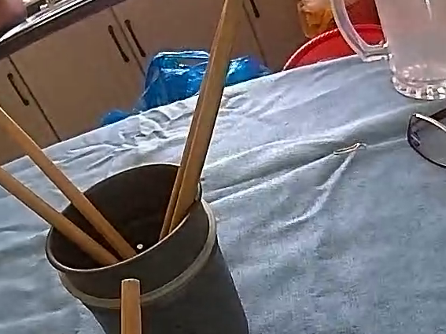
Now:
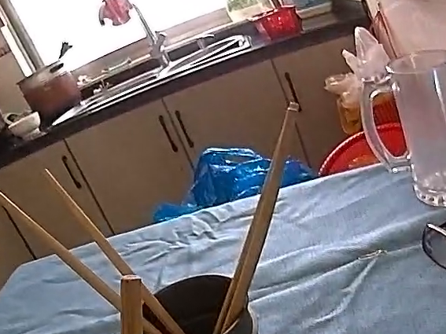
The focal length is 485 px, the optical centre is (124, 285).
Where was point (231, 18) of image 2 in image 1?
out of view
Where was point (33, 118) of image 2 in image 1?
out of view
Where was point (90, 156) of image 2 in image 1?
[36, 72]
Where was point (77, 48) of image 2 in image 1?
out of view
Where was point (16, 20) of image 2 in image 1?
out of view
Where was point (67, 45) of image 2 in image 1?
out of view
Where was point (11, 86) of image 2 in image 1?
out of view
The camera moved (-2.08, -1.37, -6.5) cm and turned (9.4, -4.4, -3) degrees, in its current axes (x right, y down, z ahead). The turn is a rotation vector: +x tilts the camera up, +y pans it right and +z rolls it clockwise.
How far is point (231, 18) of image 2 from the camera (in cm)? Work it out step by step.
In image 1: out of view, so can't triangulate
Depth by eye ≈ 171.7 cm
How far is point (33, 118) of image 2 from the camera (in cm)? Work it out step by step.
In image 1: out of view, so can't triangulate
Depth by eye ≈ 176.1 cm
